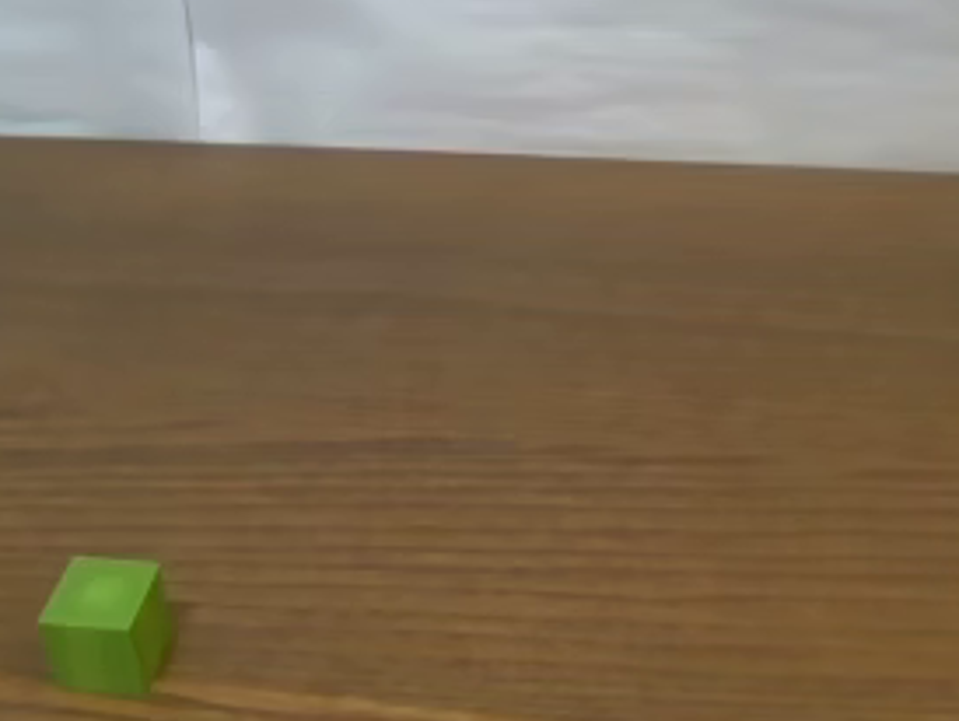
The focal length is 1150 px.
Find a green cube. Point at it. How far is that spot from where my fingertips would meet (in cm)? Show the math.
Where the fingertips would meet: at (456, 707), depth ≈ 9.9 cm
Green cube: at (103, 621), depth ≈ 30.4 cm
Ahead = object depth − fingertip depth = 30.4 − 9.9 = 20.5 cm
Right of the fingertips ≈ -9.3 cm
Down from the fingertips ≈ 4.0 cm
Total distance = √(ahead² + right² + down²) = √(20.5² + (-9.3)² + 4.0²) = 22.9 cm
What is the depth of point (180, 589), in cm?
35.5
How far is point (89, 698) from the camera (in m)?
0.317
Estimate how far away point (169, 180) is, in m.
0.620
